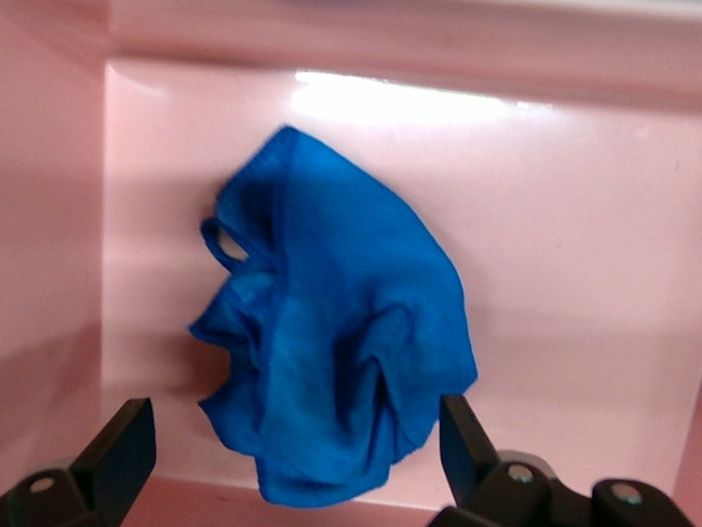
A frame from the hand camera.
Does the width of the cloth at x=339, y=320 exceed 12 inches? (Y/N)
N
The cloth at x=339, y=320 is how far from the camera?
8.2 inches
